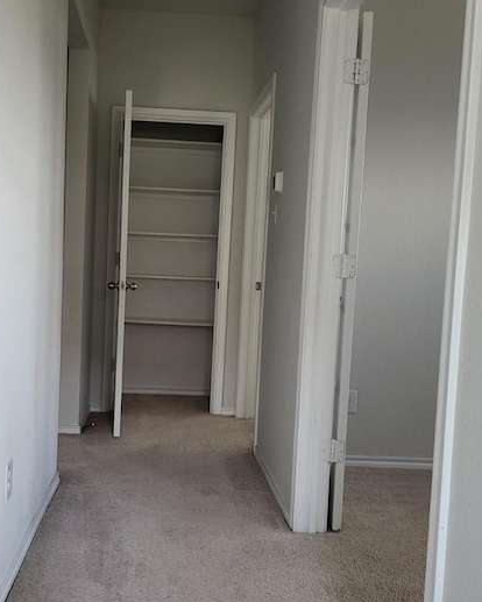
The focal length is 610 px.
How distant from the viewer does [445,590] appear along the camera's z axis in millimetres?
1284

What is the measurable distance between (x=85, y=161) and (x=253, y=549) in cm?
238

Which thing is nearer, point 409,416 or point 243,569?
point 243,569

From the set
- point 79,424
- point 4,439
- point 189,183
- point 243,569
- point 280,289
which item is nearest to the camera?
point 4,439

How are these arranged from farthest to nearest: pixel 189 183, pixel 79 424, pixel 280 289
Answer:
pixel 189 183 → pixel 79 424 → pixel 280 289

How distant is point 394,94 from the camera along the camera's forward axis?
3.32 meters

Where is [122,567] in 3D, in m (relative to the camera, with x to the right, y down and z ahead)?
(-0.42, 0.94, 2.13)

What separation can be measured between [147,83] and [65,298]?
1661 millimetres

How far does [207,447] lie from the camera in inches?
142

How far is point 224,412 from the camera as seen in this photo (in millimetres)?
4423

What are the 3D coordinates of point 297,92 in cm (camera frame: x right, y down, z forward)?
(26, -96, 287)

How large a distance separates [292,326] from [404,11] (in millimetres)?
1809

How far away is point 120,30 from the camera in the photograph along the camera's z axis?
4155mm

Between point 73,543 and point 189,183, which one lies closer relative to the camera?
point 73,543

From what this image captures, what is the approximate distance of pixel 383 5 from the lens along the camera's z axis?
3.27 m

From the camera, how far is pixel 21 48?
1.87m

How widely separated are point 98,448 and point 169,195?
223 centimetres

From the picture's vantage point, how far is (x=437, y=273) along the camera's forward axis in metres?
3.43

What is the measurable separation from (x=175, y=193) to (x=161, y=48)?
1.10m

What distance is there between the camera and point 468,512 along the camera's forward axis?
1206 mm

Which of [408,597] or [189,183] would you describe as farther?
[189,183]

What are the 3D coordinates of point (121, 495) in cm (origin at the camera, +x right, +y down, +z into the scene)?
(-55, 90, 278)

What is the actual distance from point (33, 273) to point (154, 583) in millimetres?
1157
